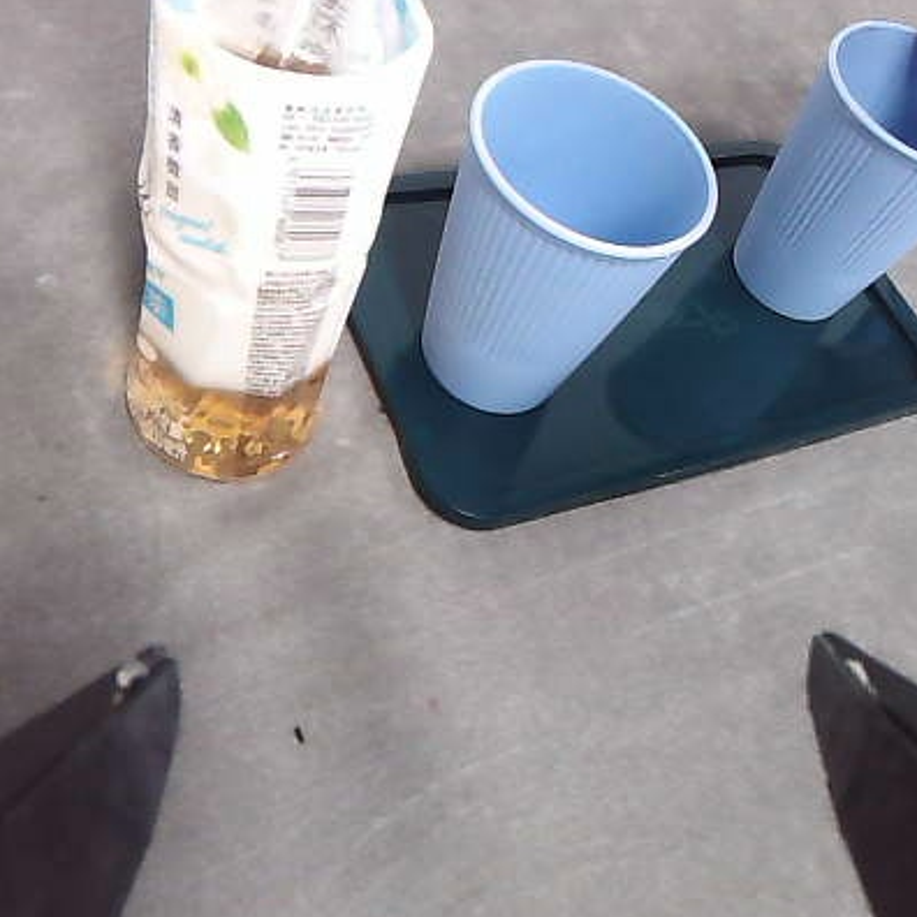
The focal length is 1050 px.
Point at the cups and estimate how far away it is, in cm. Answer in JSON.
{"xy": [559, 230], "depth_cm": 30.2}
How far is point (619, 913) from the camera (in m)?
0.32
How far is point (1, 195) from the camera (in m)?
0.39
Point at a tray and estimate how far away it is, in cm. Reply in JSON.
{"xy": [760, 406], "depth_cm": 43.9}
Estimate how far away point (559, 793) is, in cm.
33.0
